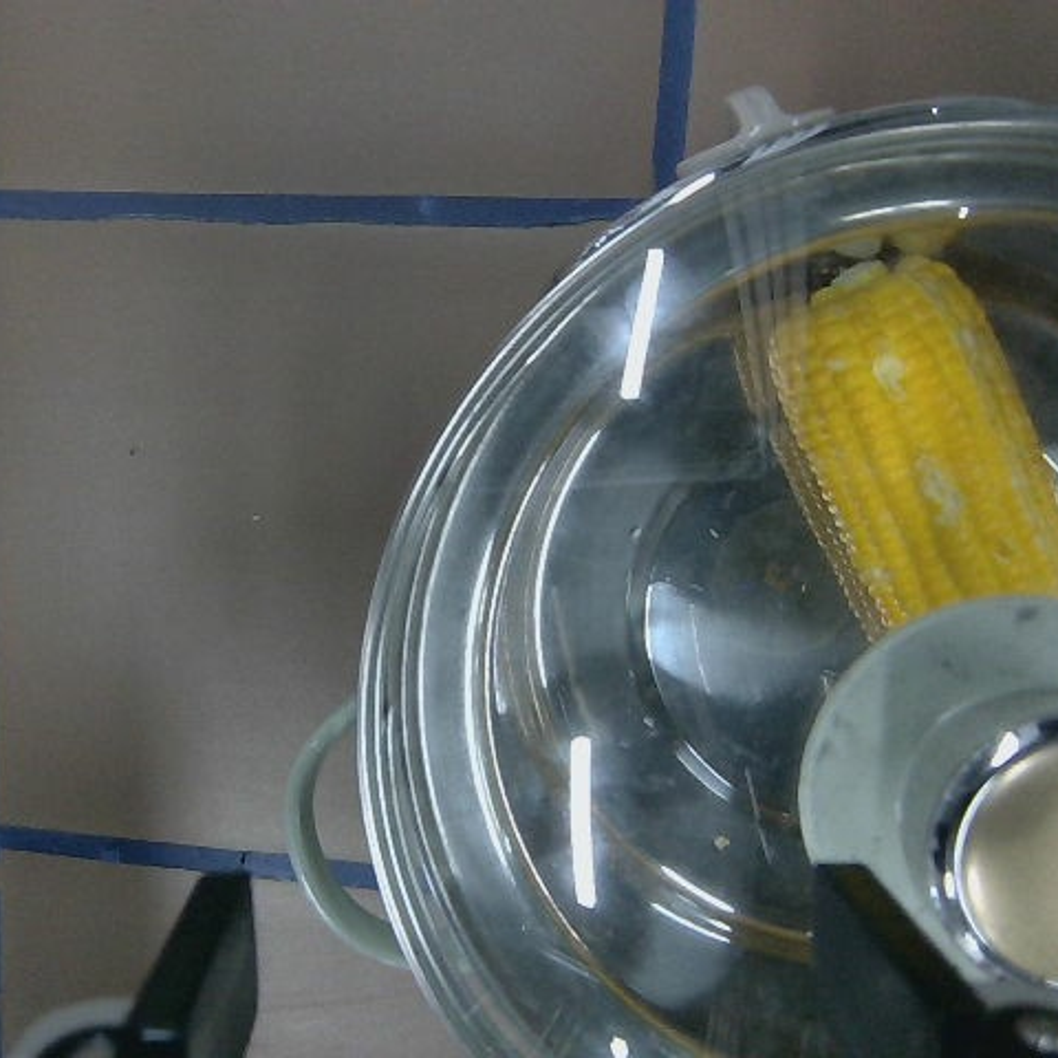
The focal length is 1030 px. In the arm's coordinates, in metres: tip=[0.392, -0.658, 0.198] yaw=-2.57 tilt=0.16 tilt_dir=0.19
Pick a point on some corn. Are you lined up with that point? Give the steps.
Corn: at (904, 439)
Where the gripper would land: (566, 696)
Offset right in the picture ≈ 0.082 m
Offset up in the picture ≈ 0.072 m
Picture right, in the arm's axes = (cos(yaw), sin(yaw)) = (cos(-2.57), sin(-2.57)) = (-0.841, -0.541)
Picture up, in the arm's axes = (-sin(yaw), cos(yaw)) = (0.541, -0.841)
Move = offset right × picture right + offset up × picture up = 0.082 × (-0.841, -0.541) + 0.072 × (0.541, -0.841) = (-0.030, -0.105) m
New position = tip + move = (0.392, -0.658) + (-0.030, -0.105) = (0.362, -0.763) m
Distance to move = √((-0.030)² + (-0.105)²) = 0.109 m
Lined up (within 0.02 m)? 0.109 ≥ 0.02, so no
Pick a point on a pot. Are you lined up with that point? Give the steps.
Pot: at (651, 699)
Where the gripper would land: (566, 696)
Offset right in the picture ≈ 0.025 m
Offset up in the picture ≈ -0.003 m
Picture right, in the arm's axes = (cos(yaw), sin(yaw)) = (cos(-2.57), sin(-2.57)) = (-0.841, -0.541)
Picture up, in the arm's axes = (-sin(yaw), cos(yaw)) = (0.541, -0.841)
Move = offset right × picture right + offset up × picture up = 0.025 × (-0.841, -0.541) + (-0.003) × (0.541, -0.841) = (-0.023, -0.011) m
New position = tip + move = (0.392, -0.658) + (-0.023, -0.011) = (0.369, -0.669) m
Distance to move = √((-0.023)² + (-0.011)²) = 0.025 m
Lined up (within 0.02 m)? 0.025 ≥ 0.02, so no
